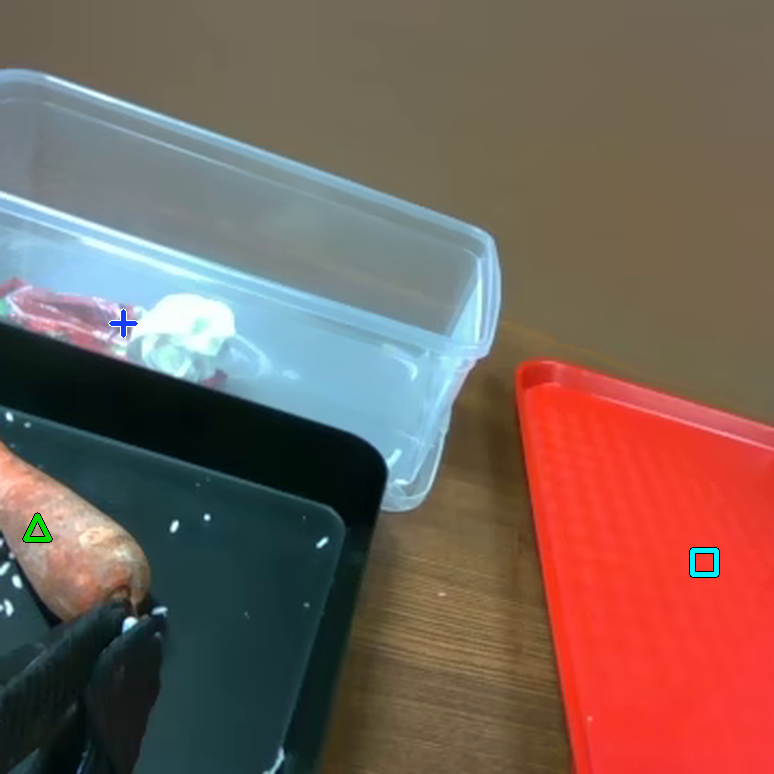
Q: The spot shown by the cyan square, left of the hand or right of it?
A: right
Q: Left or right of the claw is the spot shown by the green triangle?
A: left
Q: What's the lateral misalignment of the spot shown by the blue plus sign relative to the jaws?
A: left 17.3 centimeters
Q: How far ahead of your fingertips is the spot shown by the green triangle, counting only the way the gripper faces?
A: 12.9 centimeters
